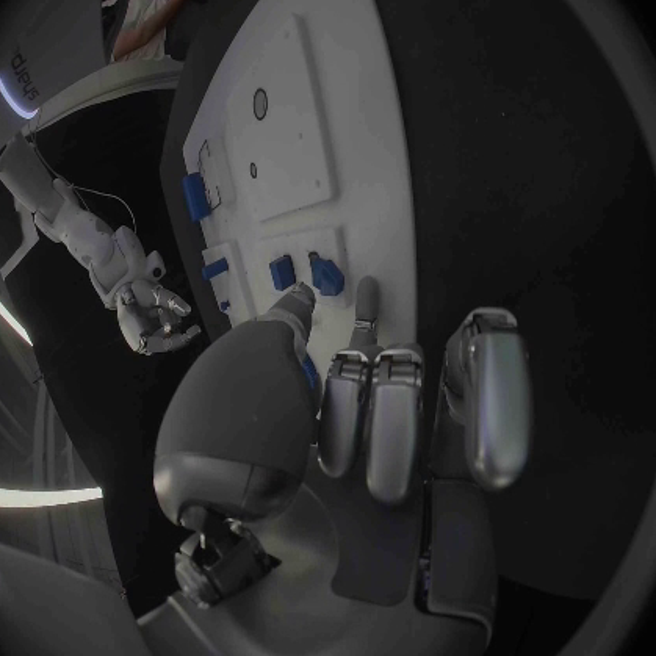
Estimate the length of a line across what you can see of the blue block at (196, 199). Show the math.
Physical span ≈ 6.0 cm
Opposite edges: (190, 174), (201, 218)
Apparent span = sqrt((201 - 190)^2 + (218 - 174)^2) = 45 px
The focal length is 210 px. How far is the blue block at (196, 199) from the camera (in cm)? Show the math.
Distance = focal length * physical span / apparent span = 210 * 6.0 / 45 = 28.0 cm
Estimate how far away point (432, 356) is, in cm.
13.7
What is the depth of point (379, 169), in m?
0.109
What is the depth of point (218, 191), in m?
0.216
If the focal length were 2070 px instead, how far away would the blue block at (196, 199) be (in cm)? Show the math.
Distance = focal length * physical span / apparent span = 2070 * 6.0 / 45 = 276.0 cm
